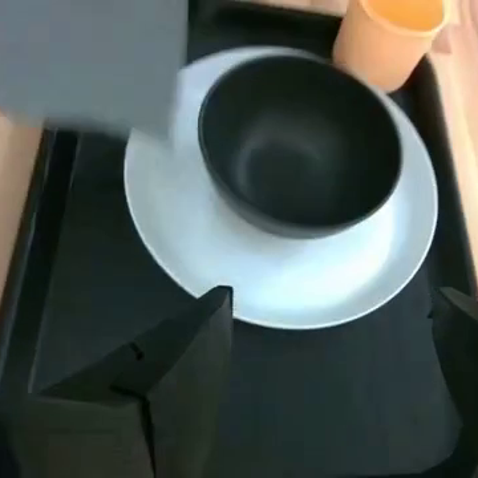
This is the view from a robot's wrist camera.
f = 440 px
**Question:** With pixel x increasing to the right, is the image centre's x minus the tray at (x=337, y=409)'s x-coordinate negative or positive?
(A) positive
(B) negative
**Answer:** (B) negative

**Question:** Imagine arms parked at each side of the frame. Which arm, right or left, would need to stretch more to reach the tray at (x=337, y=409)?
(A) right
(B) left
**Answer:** (B) left

